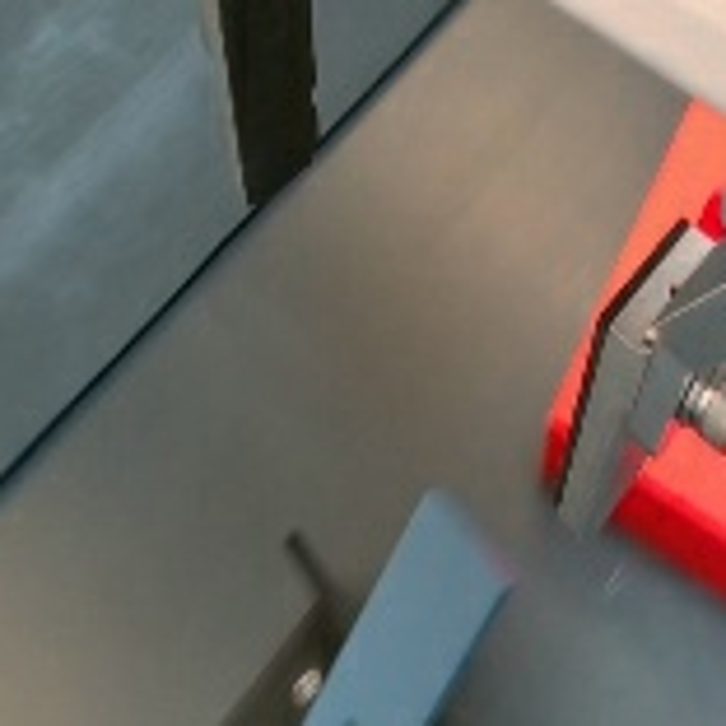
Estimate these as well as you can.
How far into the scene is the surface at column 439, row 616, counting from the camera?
About 10.2 in
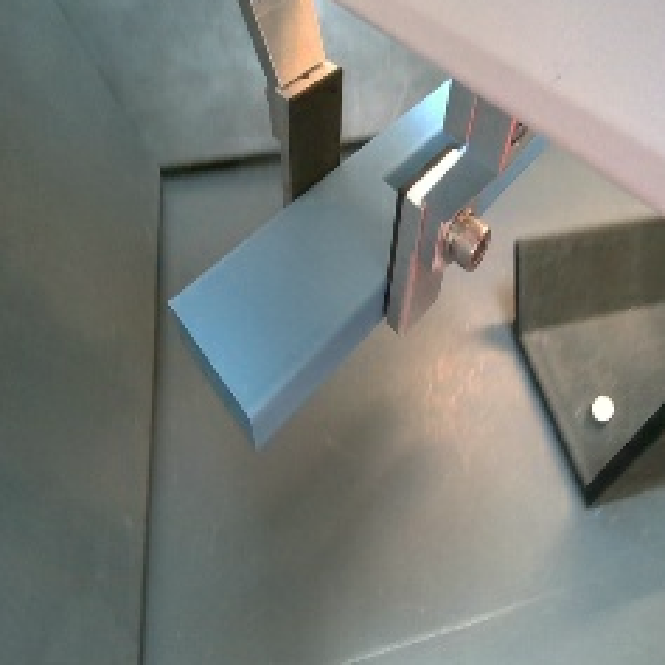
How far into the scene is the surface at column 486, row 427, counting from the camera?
About 9.1 in
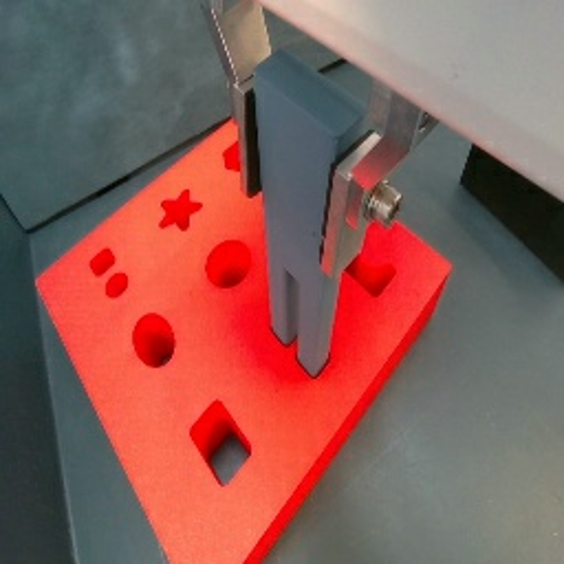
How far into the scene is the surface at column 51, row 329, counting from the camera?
About 12.4 in
